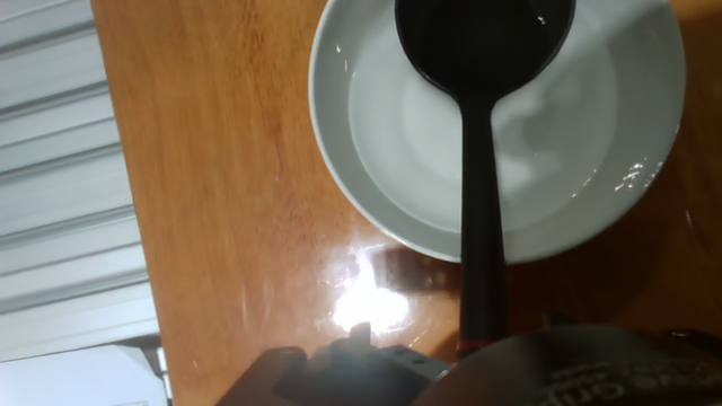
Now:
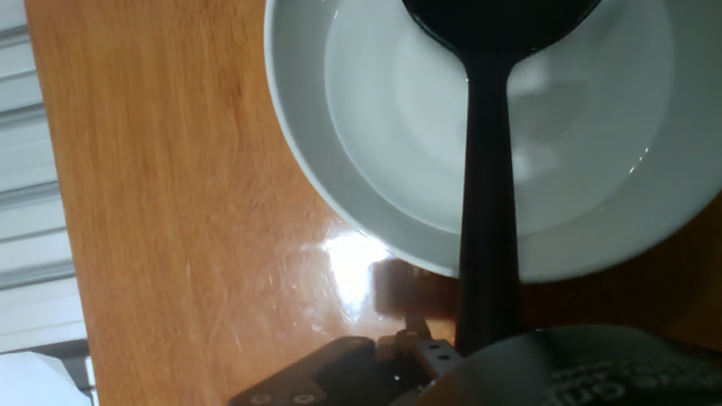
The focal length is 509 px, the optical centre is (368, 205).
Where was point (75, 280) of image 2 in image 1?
[148, 284]
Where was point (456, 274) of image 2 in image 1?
[458, 260]
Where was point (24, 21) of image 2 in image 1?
[101, 78]
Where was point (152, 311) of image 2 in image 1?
[213, 307]
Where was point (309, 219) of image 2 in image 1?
[338, 227]
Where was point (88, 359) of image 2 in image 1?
[160, 349]
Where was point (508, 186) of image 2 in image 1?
[495, 196]
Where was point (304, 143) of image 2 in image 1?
[340, 167]
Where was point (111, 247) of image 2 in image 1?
[178, 256]
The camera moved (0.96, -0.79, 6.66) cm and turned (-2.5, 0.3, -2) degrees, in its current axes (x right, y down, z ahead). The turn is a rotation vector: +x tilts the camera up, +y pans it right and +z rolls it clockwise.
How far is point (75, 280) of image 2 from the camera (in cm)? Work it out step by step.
In image 1: (148, 284)
Lens distortion: small
Without the rotation = (148, 284) rotated by (2.5, -0.3, 2) degrees = (144, 254)
Disparity in x = 144 - 75 = 69 px
Pixels from centre = 144 - 368 = -224 px
Depth = (focal length × move right - pixels from centre × move ahead) / disparity = (509 × 0.96 - (-224) × 6.66) / 69 = (488.64 - (-1491.84)) / 69 = 1980.48 / 69 = 28.7 cm
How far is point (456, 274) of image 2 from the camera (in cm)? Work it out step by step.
In image 1: (458, 260)
Lens distortion: small
Without the rotation = (458, 260) rotated by (2.5, -0.3, 2) degrees = (453, 241)
Disparity in y = 241 - 274 = -33 px
Pixels from centre = 241 - 205 = 36 px
Depth = (focal length × move down - pixels from centre × move ahead) / disparity = (509 × (-0.79) - 36 × 6.66) / (-33) = (-402.11 - 239.76) / (-33) = -641.87 / (-33) = 19.5 cm
